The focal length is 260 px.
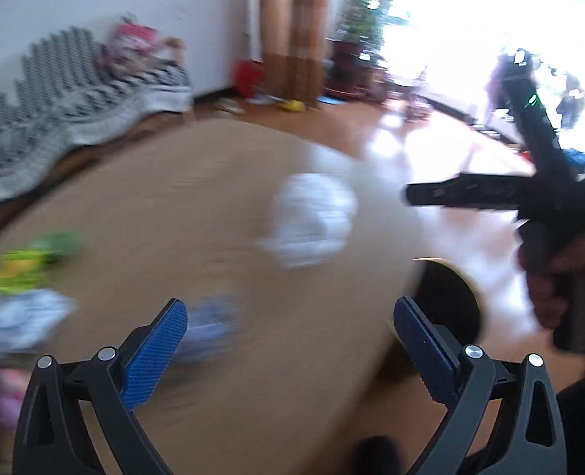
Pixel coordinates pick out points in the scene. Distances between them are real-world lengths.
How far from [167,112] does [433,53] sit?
2856 mm

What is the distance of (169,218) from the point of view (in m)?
0.295

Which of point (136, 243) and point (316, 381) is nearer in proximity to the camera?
point (316, 381)

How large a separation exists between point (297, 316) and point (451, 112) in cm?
325.4

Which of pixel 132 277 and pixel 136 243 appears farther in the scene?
pixel 136 243

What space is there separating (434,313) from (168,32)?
223.7cm

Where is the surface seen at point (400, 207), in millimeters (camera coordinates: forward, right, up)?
(342, 154, 42)

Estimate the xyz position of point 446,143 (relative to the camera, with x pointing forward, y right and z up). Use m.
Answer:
(1.720, 1.264, 0.756)

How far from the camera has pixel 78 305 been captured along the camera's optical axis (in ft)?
0.644

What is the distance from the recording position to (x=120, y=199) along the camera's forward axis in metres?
0.316

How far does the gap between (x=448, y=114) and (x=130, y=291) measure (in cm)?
334.6

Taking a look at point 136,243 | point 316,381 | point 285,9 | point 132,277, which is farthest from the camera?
point 285,9

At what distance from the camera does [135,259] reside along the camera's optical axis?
248 millimetres

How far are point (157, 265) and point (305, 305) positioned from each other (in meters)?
0.160

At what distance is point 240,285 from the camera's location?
0.785ft

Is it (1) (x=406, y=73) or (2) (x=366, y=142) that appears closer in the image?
(2) (x=366, y=142)

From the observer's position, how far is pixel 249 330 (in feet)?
0.686

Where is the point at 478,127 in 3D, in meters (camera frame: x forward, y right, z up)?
(2.066, 2.050, 1.177)

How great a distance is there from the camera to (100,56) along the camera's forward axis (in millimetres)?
858

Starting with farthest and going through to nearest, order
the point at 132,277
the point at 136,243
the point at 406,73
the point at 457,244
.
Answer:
1. the point at 406,73
2. the point at 457,244
3. the point at 136,243
4. the point at 132,277

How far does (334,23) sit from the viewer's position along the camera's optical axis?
64.61 inches

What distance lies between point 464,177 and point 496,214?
4.719 ft

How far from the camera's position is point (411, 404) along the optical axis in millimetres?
510
